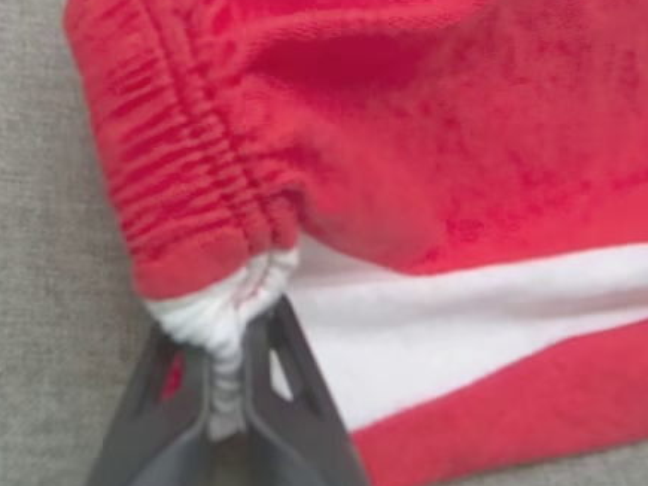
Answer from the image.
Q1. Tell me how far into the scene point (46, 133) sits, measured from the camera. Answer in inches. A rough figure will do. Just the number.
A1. 6

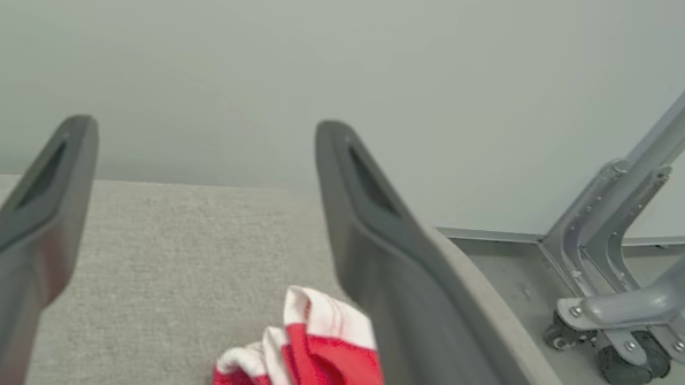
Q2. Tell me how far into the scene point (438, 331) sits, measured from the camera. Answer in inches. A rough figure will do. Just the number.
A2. 3

